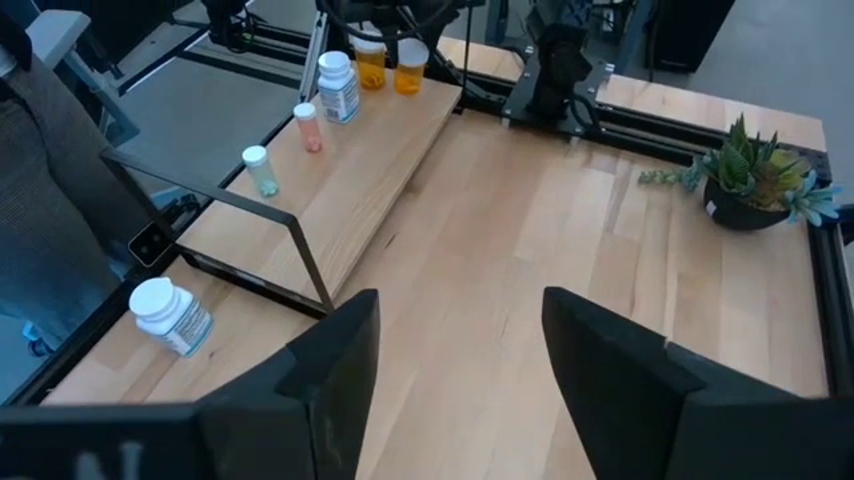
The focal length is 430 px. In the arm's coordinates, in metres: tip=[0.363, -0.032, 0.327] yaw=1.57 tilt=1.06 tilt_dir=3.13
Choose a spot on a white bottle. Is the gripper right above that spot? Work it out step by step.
White bottle: at (174, 319)
Going straight down, the gripper lands: below the image
Gap right in the image ≈ -0.250 m
Gap up in the image ≈ 0.147 m
Image right, in the arm's axes = (cos(yaw), sin(yaw)) = (cos(1.57), sin(1.57)) = (0.001, 1.000)
Image up, in the arm's axes = (-sin(yaw), cos(yaw)) = (-1.000, 0.001)
Move = gap right * image right + gap up * image up = -0.250 * (0.001, 1.000) + 0.147 * (-1.000, 0.001) = (-0.147, -0.250) m
New position = tip + move = (0.363, -0.032) + (-0.147, -0.250) = (0.216, -0.282) m
Distance to move = sqrt((-0.147)^2 + (-0.250)^2) = 0.290 m
Lined up (within 0.02 m)? 0.290 >= 0.02, so no
